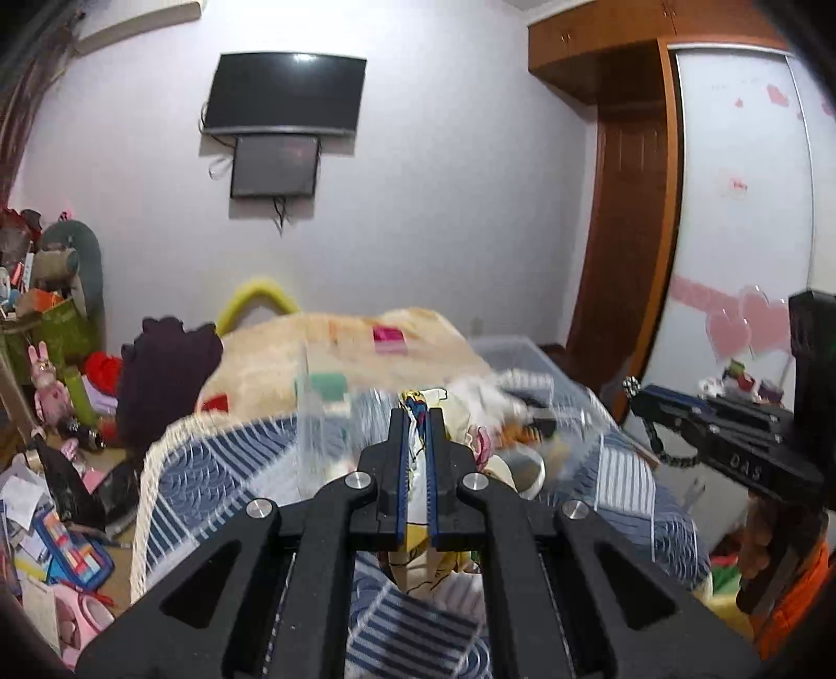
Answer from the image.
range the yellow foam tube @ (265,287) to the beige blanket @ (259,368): 933 millimeters.
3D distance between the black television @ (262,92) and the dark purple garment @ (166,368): 1246 millimeters.
